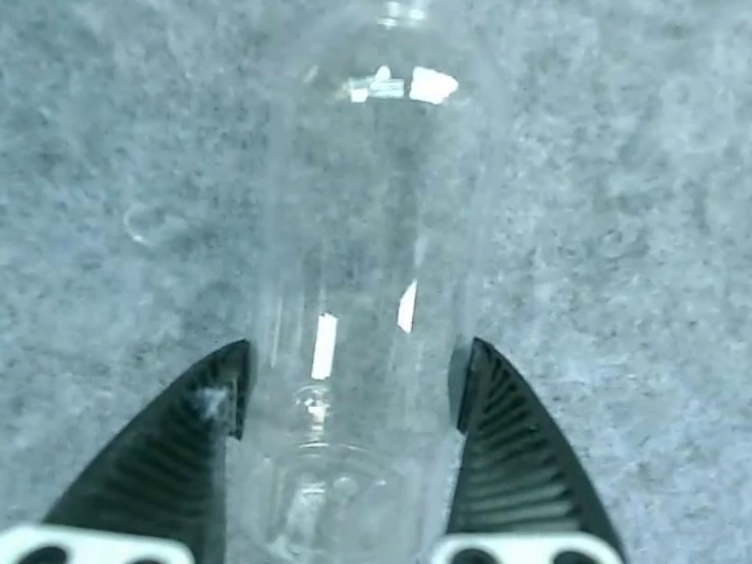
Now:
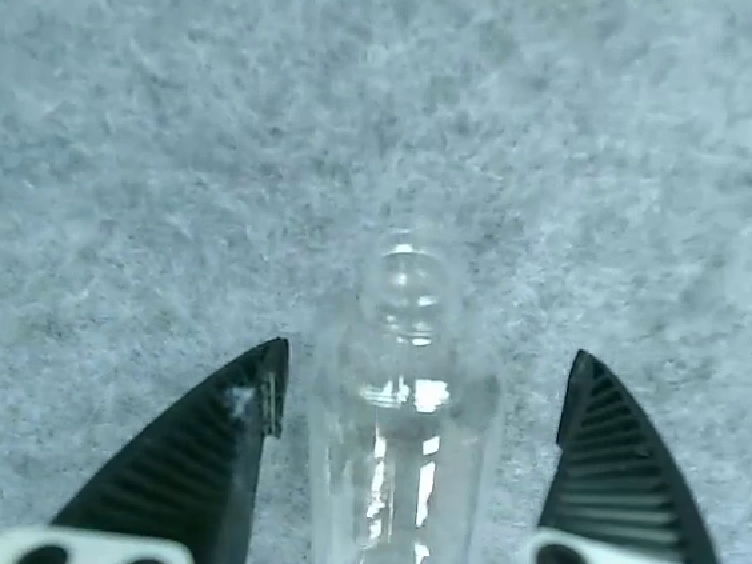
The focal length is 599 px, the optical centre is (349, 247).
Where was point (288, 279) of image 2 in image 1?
[210, 106]
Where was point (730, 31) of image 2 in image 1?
out of view
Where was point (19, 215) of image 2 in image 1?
out of view
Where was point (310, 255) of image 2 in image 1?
[239, 75]
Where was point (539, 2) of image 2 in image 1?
out of view
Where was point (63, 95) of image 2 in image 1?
out of view
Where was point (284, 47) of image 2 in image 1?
out of view
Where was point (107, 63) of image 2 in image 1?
out of view
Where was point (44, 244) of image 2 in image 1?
out of view
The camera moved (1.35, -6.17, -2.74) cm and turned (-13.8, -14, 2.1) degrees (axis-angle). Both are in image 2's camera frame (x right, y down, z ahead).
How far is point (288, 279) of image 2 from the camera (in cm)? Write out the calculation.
In image 1: (210, 106)
Lens distortion: small
Corrected for the turn = (210, 106) rotated by (13.8, 14, -2.1) degrees = (346, -50)
Shift in y = -50 - 279 = -329 px
Pixels from centre = -50 - 247 = -297 px
Depth = (focal length * move down - pixels from centre * move ahead) / shift = (599 * (-6.17) - (-297) * (-2.74)) / (-329) = (-3695.83 - 813.78) / (-329) = -4509.61 / (-329) = 13.7 cm
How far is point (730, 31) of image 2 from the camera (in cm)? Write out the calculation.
In image 1: out of view, so can't triangulate
Estimated depth ~ 10.7 cm
